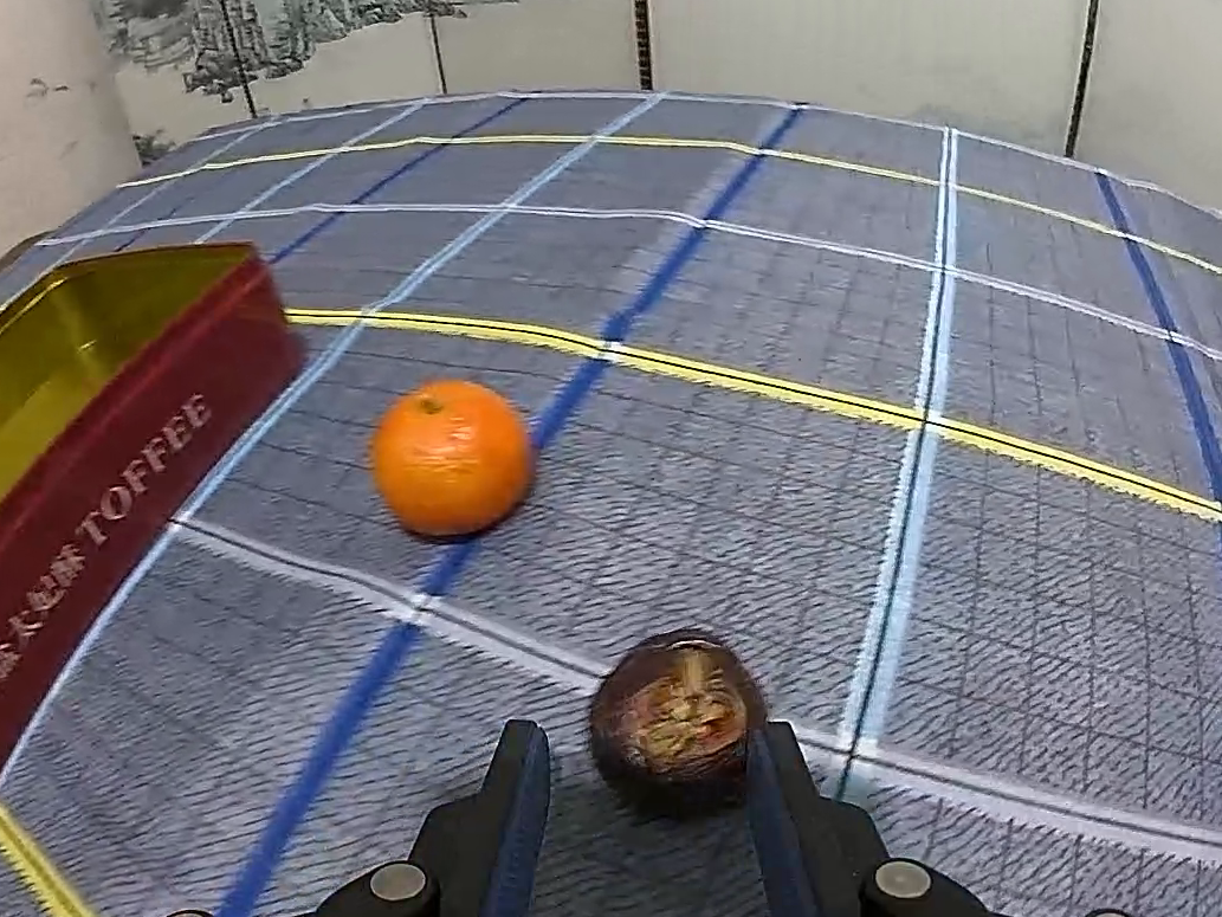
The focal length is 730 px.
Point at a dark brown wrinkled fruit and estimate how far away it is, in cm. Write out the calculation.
Position in the image: (679, 705)
Endpoints: (649, 812), (700, 632)
Size in the image = sqrt((700 - 649)^2 + (812 - 632)^2) = 187 px
Physical size: about 3.5 cm
Depth = focal length * physical size / size in the image = 730 * 3.5 / 187 = 13.7 cm
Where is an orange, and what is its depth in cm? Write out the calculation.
Position in the image: (448, 450)
Endpoints: (380, 494), (523, 423)
Size in the image = sqrt((523 - 380)^2 + (494 - 423)^2) = 160 px
Physical size: about 3.9 cm
Depth = focal length * physical size / size in the image = 730 * 3.9 / 160 = 17.8 cm
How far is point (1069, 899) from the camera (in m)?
0.11
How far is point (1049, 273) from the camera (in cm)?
26.6
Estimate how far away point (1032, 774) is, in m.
0.13
